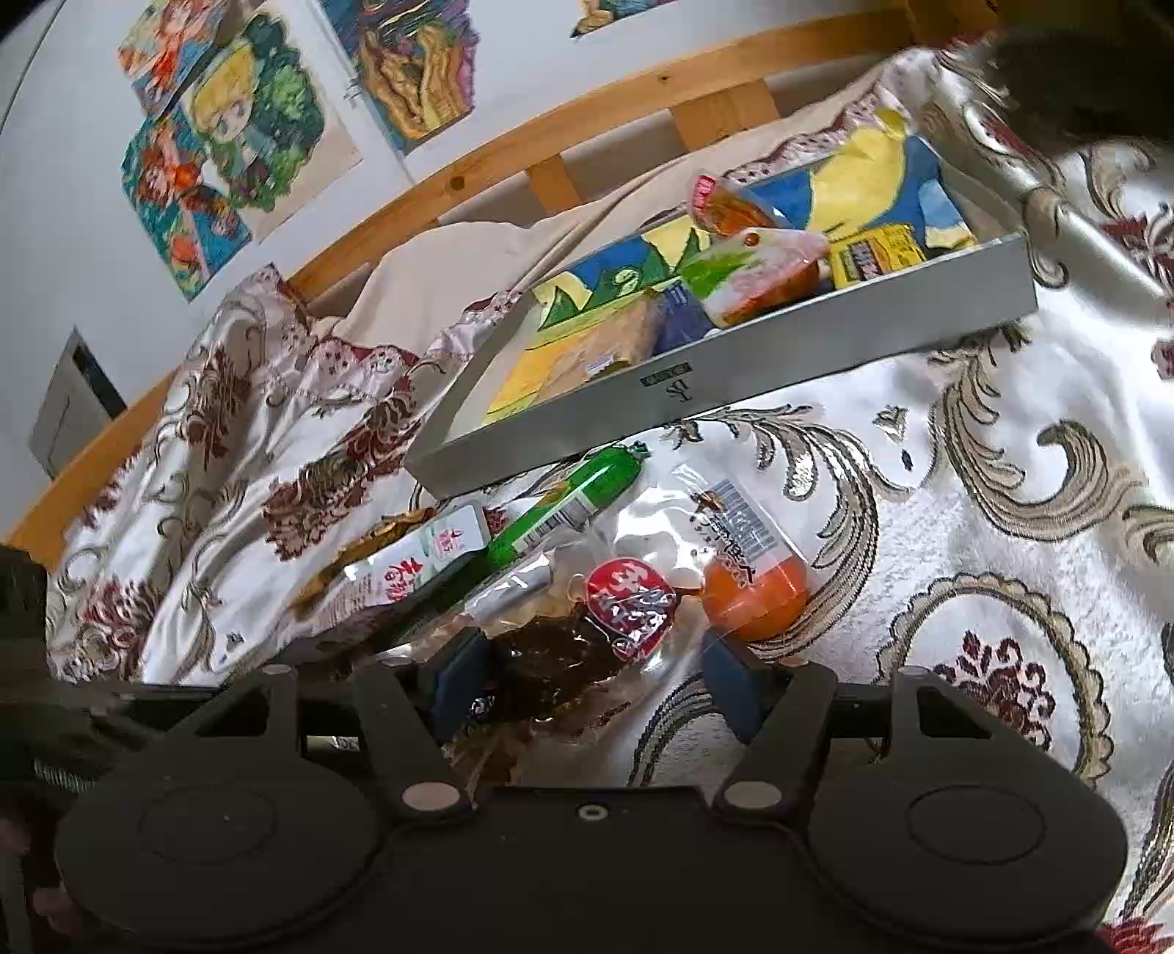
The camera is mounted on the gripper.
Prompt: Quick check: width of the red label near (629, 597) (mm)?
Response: 27 mm

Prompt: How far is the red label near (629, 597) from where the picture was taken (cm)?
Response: 15.1 cm

